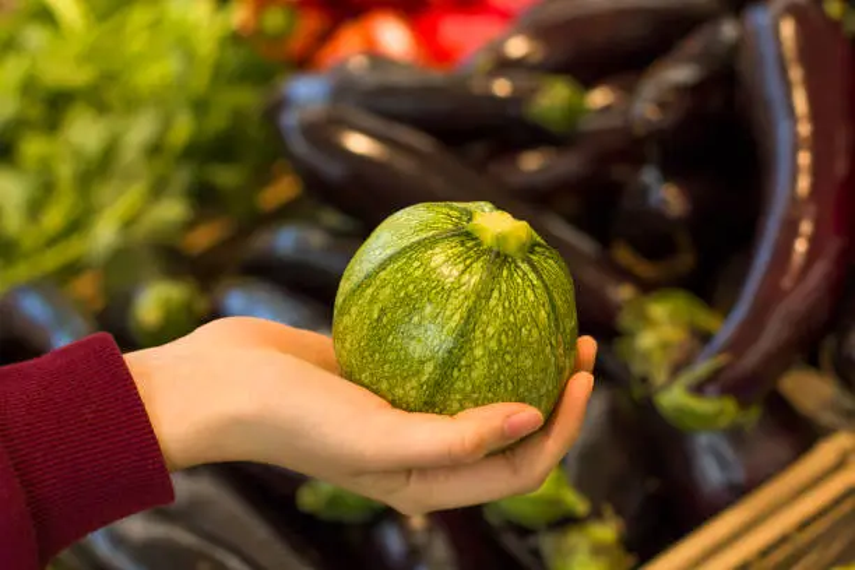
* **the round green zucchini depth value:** 21.2 inches
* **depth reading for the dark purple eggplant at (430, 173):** 33.7 inches
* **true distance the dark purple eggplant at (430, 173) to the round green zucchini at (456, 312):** 12.8 inches
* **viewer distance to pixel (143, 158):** 44.6 inches
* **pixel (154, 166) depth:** 44.7 inches
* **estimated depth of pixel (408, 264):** 21.5 inches
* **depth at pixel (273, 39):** 50.4 inches
